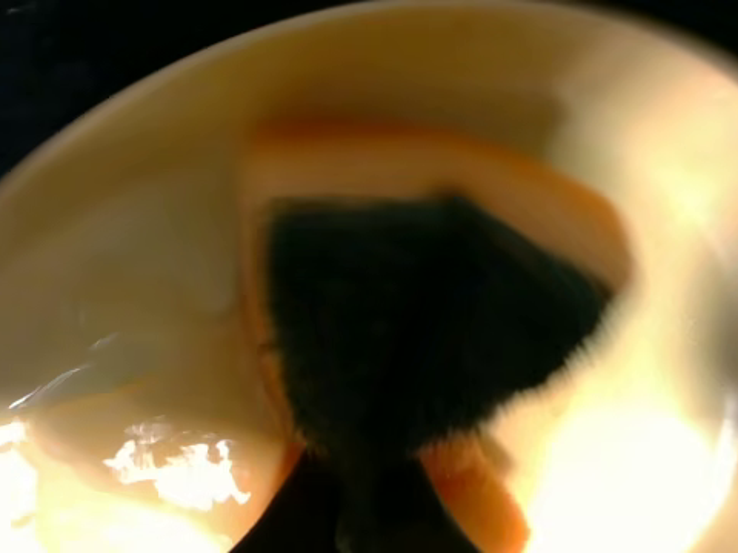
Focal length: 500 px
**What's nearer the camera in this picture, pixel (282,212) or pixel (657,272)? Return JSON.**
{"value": "pixel (282,212)"}

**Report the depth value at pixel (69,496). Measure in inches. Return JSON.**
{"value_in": 3.7}

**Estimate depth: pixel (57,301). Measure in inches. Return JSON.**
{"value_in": 3.4}

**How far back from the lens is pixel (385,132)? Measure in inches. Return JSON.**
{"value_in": 3.5}

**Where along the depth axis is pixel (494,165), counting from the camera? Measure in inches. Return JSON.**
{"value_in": 3.7}

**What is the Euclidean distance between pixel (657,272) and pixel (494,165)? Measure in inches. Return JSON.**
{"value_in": 1.8}

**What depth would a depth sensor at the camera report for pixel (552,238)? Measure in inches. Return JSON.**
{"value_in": 4.0}

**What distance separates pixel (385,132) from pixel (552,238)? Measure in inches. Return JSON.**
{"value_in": 1.6}

